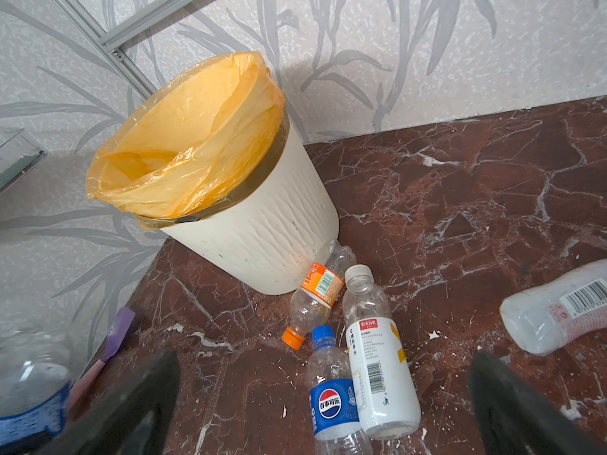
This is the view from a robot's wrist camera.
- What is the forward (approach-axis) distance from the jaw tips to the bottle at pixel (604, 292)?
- 15.4 cm.
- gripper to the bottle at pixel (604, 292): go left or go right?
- Right.
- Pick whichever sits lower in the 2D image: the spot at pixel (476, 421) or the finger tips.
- The spot at pixel (476, 421).
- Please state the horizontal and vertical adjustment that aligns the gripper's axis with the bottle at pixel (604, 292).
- Right: 27.4 cm and down: 11.7 cm.
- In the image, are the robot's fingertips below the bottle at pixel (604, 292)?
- Yes.
